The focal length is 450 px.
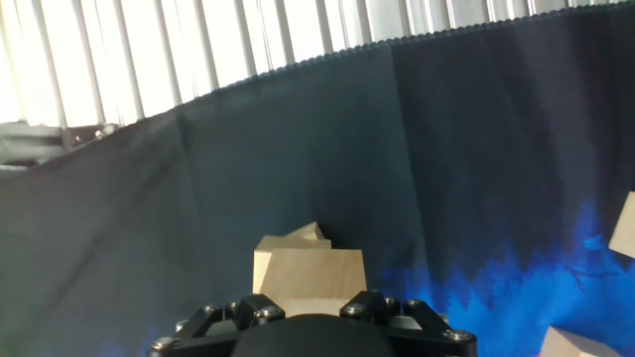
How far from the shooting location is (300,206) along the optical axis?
1.482ft

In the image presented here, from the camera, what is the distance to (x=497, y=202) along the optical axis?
1.470 feet

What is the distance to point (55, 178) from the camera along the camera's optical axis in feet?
1.487

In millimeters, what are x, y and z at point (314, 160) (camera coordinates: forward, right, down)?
(449, -6, -14)

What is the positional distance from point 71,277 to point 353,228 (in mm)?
291

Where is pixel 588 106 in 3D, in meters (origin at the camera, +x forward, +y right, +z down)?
(0.442, 0.263, -0.066)

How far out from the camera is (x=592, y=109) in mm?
442

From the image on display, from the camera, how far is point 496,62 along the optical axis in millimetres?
441

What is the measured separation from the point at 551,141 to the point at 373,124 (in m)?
0.175

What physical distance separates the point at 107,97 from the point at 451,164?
0.349 meters

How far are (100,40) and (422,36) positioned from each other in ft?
1.040

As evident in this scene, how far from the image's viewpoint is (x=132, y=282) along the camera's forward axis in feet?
1.504

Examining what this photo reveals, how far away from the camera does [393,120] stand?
445 millimetres

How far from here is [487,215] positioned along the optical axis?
44.9 cm

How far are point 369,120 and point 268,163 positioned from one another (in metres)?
0.110

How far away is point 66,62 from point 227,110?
0.543 feet

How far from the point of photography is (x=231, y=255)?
45.6 cm

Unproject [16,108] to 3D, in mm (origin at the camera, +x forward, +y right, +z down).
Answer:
(449, -303, -66)
